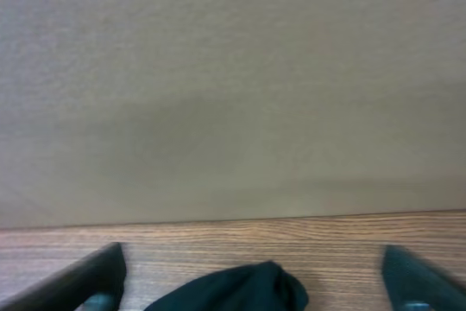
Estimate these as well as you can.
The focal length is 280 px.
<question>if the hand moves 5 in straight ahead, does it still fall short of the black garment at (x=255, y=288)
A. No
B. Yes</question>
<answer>A</answer>
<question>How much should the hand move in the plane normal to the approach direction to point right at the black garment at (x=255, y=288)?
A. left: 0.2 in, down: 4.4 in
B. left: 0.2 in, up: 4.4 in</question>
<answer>A</answer>
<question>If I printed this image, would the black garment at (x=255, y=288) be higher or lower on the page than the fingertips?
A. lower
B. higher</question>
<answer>A</answer>
